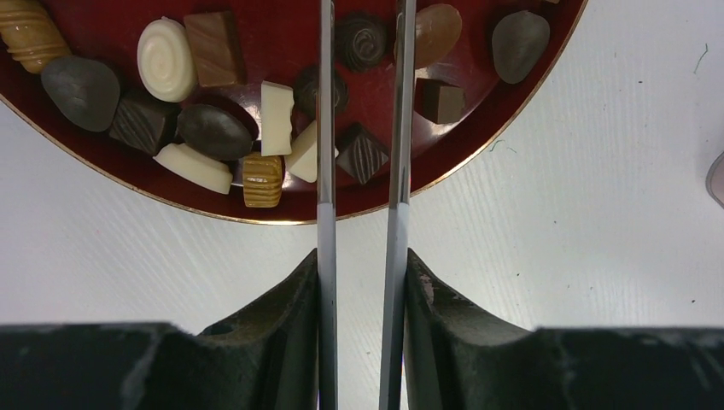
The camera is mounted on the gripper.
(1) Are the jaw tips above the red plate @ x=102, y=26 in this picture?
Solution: No.
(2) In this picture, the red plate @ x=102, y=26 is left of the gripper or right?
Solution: Hmm, left.
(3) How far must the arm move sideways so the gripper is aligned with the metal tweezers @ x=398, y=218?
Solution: For the metal tweezers @ x=398, y=218: 1.1 cm to the right.
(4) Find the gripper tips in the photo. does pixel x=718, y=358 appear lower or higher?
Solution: Pixel x=718, y=358 is lower in the photo.
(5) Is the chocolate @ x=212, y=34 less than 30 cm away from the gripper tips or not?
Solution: Yes
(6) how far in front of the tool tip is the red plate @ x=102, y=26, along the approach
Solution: 10.1 cm from the fingertips.
